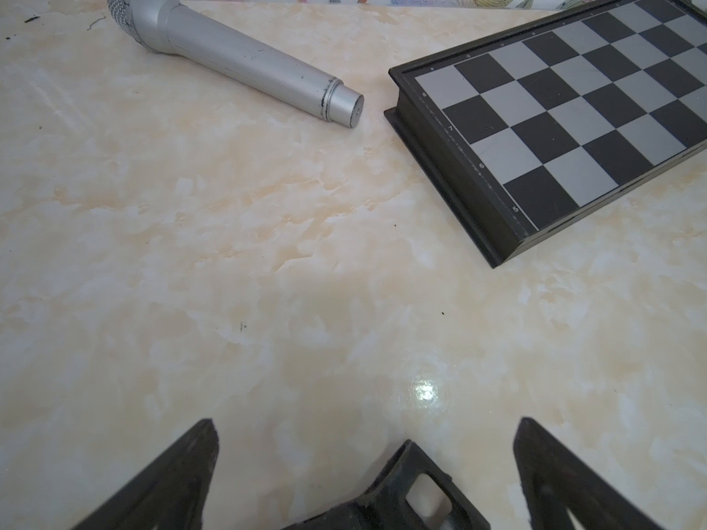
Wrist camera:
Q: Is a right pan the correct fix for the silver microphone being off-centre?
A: No.
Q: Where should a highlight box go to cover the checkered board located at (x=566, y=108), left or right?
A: Right.
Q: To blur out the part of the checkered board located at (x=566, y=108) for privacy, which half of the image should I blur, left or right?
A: Right.
